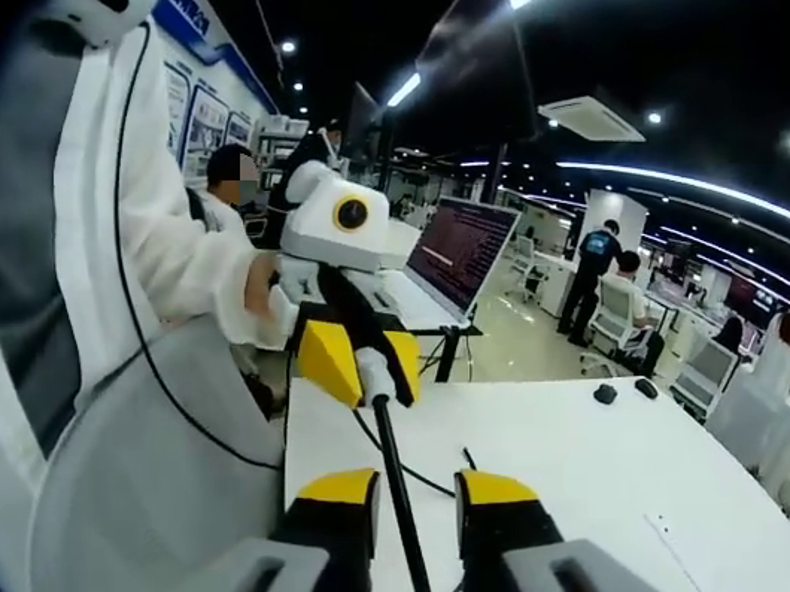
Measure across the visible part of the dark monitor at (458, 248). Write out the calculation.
Physical size ≈ 23.3 cm
Edges: (433, 296), (482, 205)
Apparent size = sqrt((482 - 433)^2 + (296 - 205)^2) = 103 px
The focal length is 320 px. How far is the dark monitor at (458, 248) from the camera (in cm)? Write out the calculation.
Distance from the camera = focal length * physical size / apparent size = 320 * 23.3 / 103 = 72.4 cm
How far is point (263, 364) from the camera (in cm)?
169.4
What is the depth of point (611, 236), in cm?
280.6
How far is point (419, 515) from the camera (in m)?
0.375
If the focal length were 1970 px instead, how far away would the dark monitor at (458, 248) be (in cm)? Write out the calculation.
Distance from the camera = focal length * physical size / apparent size = 1970 * 23.3 / 103 = 445.6 cm
